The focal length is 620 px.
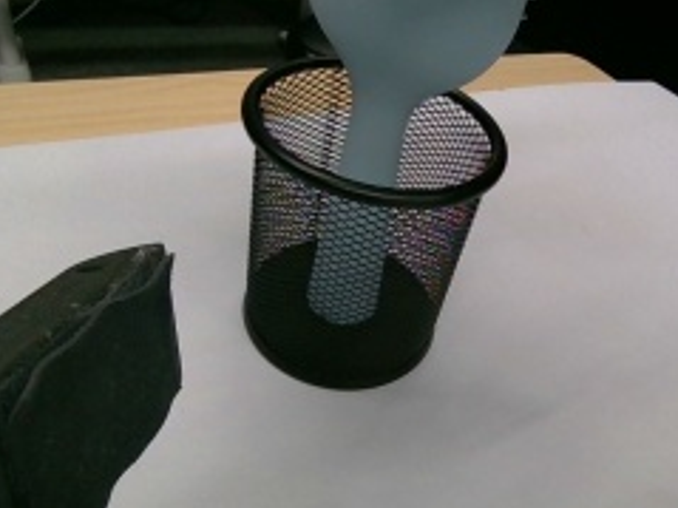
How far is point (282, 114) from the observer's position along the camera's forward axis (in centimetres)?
23.0

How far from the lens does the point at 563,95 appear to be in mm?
480

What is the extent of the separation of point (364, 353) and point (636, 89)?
0.424 m

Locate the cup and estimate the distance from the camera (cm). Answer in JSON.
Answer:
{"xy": [373, 242], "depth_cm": 19.4}

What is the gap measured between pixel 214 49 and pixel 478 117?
1.692m

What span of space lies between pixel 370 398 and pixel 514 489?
6.5 cm

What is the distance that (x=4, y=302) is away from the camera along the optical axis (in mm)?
256

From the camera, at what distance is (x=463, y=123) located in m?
0.231

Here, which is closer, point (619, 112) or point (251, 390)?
point (251, 390)

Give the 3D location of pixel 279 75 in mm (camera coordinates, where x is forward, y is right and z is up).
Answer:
(222, -20, 63)

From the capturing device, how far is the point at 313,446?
22.4cm

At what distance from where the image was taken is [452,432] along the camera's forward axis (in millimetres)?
235

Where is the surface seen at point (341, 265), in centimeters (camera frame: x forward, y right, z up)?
(20.3, 0.2, -0.4)

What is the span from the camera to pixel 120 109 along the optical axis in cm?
40.5

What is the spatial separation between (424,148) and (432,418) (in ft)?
0.352

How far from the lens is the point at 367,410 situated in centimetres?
23.8

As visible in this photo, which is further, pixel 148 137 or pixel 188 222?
pixel 148 137

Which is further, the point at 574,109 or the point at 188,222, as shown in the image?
the point at 574,109
